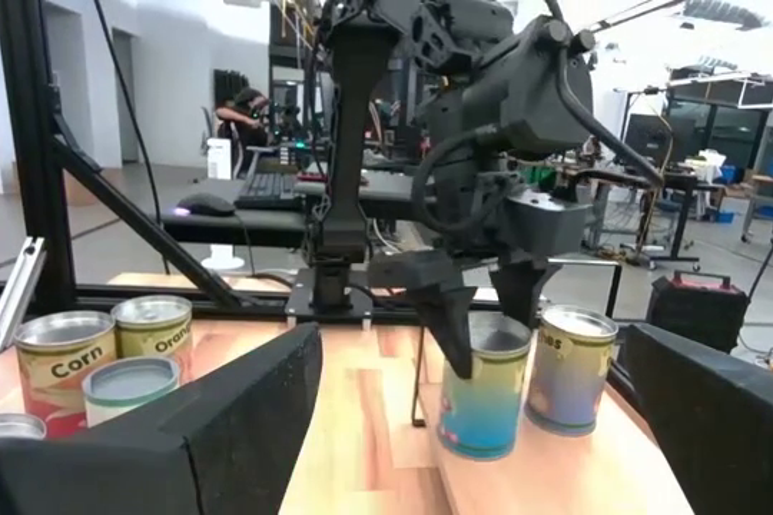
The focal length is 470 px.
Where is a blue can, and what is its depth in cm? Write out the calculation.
Location: (480, 401)
Edges: (471, 456), (493, 313)
Span in pixels = √((493 - 471)² + (456 - 313)²) = 145 px
Physical span ≈ 11.6 cm
Distance from the camera = focal length · physical span / span in pixels = 470 · 11.6 / 145 = 37.6 cm
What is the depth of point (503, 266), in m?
0.398
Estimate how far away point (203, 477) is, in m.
0.061
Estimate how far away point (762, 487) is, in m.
0.069
